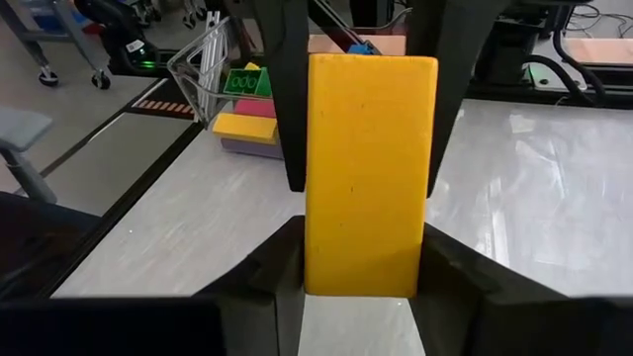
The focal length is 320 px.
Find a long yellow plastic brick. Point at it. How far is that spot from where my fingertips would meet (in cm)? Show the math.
Where the fingertips would meet: pixel (347, 232), depth ≈ 10.9 cm
Long yellow plastic brick: pixel (370, 90), depth ≈ 7.3 cm
Ahead = object depth - fingertip depth = 7.3 - 10.9 = -3.6 cm
Right of the fingertips ≈ 0.2 cm
Down from the fingertips ≈ -3.8 cm
Straight-line distance = √(ahead² + right² + down²) = √((-3.6)² + 0.2² + (-3.8)²) = 5.2 cm
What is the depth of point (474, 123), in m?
0.369
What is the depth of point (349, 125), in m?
0.075
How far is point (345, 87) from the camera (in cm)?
7.4
